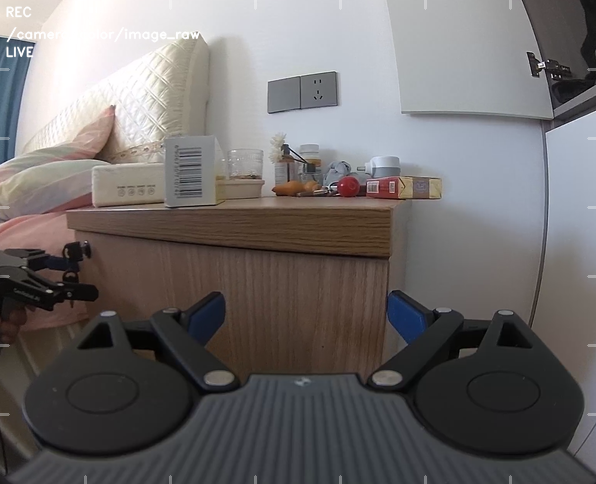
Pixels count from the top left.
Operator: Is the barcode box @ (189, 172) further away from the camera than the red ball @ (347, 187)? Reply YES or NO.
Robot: NO
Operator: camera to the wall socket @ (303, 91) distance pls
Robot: 24.0 in
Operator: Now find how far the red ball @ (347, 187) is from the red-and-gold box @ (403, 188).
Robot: 5.2 in
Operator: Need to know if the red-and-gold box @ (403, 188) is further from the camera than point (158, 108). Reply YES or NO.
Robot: NO
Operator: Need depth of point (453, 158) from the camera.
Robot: 20.4 in
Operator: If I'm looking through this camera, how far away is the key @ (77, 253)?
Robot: 11.1 in
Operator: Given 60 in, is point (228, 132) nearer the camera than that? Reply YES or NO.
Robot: YES
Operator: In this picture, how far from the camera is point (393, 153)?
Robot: 22.3 in
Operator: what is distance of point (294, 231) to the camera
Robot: 6.4 in
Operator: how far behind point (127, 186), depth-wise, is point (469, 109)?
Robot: 4.7 in
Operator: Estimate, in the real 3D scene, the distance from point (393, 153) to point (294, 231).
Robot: 19.2 in
